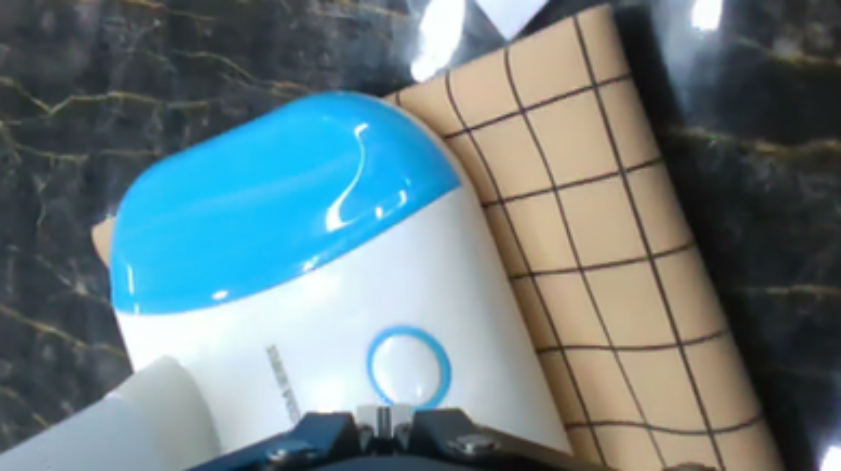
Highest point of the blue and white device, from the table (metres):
0.037
